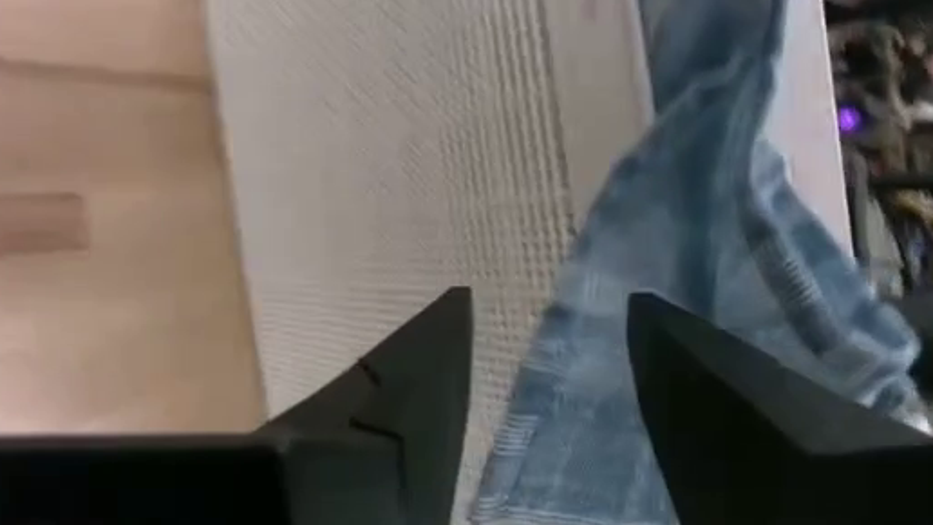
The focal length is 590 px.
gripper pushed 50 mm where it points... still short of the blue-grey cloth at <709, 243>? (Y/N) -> N.
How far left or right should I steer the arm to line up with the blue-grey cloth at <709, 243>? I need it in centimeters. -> Right 3.7 cm.
